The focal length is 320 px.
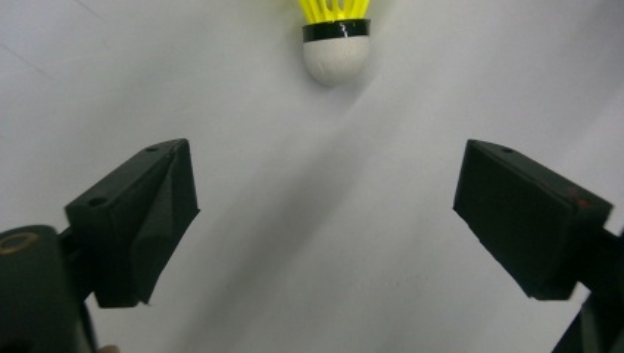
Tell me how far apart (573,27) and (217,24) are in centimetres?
17.9

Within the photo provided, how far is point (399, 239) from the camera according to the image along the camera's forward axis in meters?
0.157

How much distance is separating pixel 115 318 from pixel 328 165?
0.115 metres

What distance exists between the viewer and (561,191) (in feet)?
0.214

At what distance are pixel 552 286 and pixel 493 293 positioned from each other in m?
0.117

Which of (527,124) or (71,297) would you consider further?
(527,124)

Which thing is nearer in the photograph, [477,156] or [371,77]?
[477,156]

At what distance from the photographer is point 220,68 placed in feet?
0.451

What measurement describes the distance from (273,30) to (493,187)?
0.359 ft

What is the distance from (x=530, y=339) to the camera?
17.4 centimetres

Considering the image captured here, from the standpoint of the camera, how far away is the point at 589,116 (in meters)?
0.170

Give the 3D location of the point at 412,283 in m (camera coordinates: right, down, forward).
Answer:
(0.050, 0.053, 0.160)

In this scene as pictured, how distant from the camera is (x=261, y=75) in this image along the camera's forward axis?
141 mm

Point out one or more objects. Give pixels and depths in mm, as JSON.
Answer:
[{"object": "cork", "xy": [336, 55], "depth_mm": 121}]

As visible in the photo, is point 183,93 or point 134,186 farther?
point 183,93

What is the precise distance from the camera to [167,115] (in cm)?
13.5

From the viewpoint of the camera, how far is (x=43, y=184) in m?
0.129

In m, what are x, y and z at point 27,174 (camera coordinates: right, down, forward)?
(-0.115, -0.001, 0.128)
